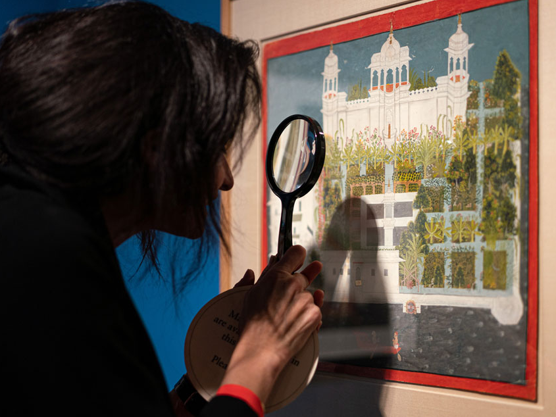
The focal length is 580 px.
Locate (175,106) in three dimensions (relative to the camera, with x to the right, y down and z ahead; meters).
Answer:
(-0.11, -0.10, 0.60)

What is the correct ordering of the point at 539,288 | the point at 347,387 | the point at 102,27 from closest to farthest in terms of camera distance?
the point at 102,27
the point at 539,288
the point at 347,387

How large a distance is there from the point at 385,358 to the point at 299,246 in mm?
229

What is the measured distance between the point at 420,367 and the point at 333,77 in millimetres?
471

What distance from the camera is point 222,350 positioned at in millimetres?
809

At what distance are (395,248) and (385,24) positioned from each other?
343 mm

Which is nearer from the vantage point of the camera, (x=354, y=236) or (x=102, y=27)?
(x=102, y=27)

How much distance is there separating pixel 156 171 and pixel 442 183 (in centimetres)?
42

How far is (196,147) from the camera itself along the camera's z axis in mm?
617

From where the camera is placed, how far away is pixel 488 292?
763 millimetres

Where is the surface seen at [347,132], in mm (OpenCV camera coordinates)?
(110, -120, 917)

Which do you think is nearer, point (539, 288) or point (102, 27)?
point (102, 27)

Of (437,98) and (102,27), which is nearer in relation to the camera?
(102,27)

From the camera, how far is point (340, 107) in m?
0.93

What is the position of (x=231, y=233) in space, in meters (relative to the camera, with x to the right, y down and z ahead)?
(-0.08, 0.05, 1.06)

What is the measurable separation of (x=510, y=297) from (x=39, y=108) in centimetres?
60

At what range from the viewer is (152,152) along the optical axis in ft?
1.97

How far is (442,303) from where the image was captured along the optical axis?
31.6 inches

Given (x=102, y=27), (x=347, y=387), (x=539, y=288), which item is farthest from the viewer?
(x=347, y=387)

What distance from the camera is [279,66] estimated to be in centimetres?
103

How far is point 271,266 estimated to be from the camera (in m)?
0.82

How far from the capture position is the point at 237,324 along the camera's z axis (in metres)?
0.81

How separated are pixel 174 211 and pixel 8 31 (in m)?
0.27
